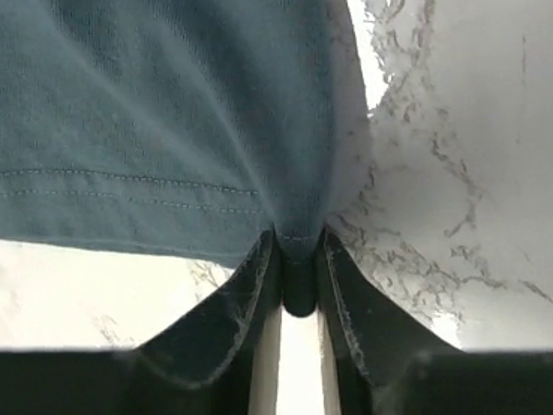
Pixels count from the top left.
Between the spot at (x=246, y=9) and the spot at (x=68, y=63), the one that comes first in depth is the spot at (x=246, y=9).
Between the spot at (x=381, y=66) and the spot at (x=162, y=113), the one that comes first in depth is the spot at (x=381, y=66).
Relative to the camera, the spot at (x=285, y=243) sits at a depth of 6 inches.
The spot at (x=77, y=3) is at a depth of 5 inches.
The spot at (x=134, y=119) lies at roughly 6 inches from the camera.
